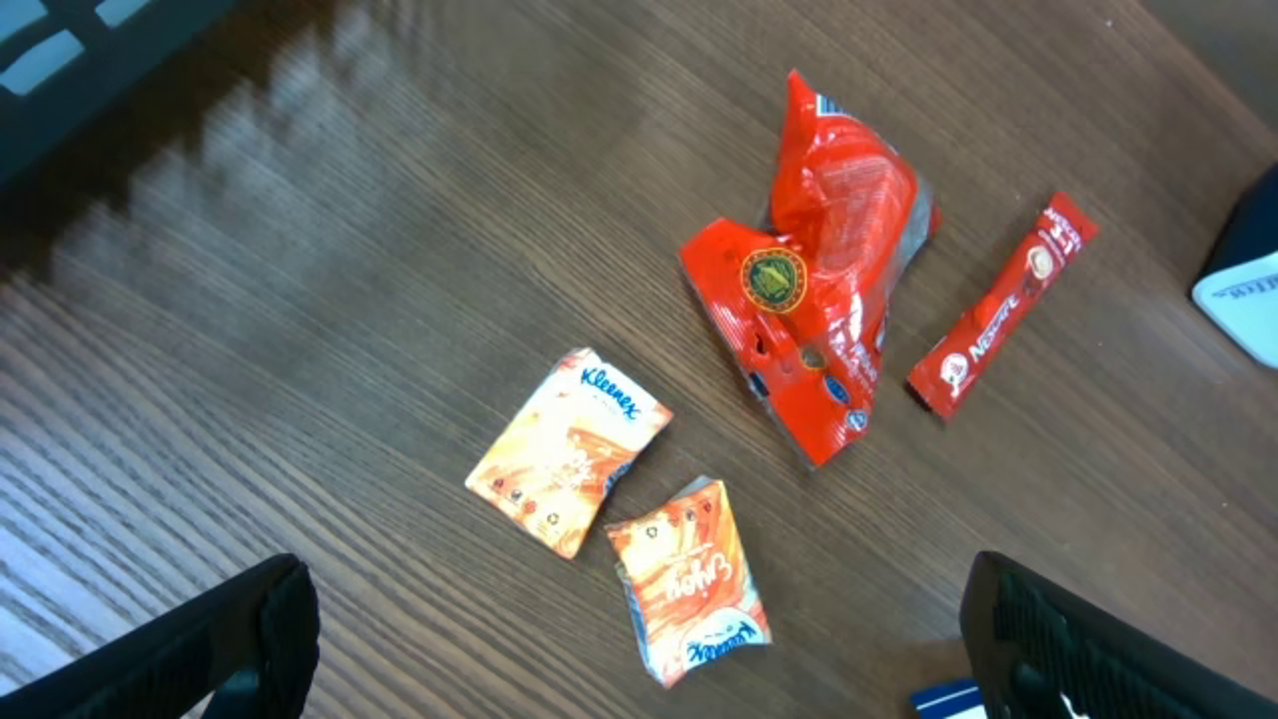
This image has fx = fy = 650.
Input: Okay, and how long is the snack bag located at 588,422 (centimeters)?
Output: I'd put the snack bag located at 588,422 at 7 centimeters.
